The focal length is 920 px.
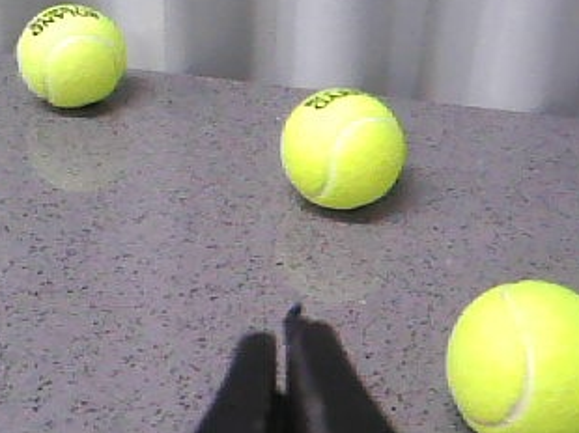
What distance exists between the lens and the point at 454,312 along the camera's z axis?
443 mm

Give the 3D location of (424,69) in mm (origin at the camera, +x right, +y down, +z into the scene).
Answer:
(98, -106, 662)

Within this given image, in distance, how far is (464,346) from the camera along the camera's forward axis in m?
0.357

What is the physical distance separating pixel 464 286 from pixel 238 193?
139mm

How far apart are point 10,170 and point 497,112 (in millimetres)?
322

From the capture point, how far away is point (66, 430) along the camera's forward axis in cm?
36.8

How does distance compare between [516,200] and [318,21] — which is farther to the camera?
[318,21]

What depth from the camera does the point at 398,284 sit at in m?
0.459

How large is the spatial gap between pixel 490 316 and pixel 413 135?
25.8cm

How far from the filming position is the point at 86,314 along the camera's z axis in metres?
0.426

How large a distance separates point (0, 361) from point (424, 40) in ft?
1.261

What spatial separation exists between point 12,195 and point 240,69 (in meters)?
0.231

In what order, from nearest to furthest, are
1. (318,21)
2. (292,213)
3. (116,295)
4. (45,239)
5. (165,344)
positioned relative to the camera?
(165,344)
(116,295)
(45,239)
(292,213)
(318,21)

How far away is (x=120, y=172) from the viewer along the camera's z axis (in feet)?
1.748

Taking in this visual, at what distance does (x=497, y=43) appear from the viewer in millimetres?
623

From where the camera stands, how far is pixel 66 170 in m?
0.532

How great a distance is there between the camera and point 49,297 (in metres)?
0.435

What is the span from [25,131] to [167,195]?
0.388 ft

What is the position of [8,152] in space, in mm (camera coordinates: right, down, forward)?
(-168, -39, 547)

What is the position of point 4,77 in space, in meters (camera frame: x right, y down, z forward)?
(-0.199, -0.097, 0.634)

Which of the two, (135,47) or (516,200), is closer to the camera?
(516,200)

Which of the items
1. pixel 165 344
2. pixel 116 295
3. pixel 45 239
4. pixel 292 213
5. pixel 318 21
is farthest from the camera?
pixel 318 21

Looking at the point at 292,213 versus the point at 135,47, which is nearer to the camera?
the point at 292,213
